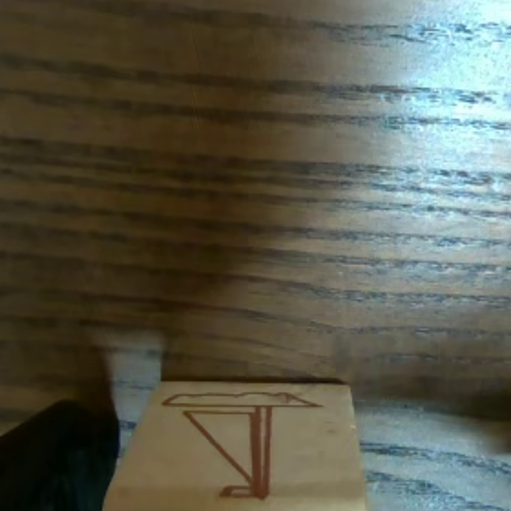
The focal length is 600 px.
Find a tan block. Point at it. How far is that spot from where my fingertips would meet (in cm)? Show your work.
Where the fingertips would meet: pixel (302, 435), depth ~ 9.5 cm
Tan block: pixel (239, 473), depth ~ 7.2 cm
Ahead = object depth - fingertip depth = 7.2 - 9.5 = -2.3 cm
Right of the fingertips ~ -0.7 cm
Down from the fingertips ~ -0.4 cm
Distance = sqrt(ahead**2 + right**2 + down**2) = sqrt((-2.3)**2 + (-0.7)**2 + (-0.4)**2) = 2.4 cm
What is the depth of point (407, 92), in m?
0.084
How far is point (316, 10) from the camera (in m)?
0.082
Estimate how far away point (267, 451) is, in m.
0.077
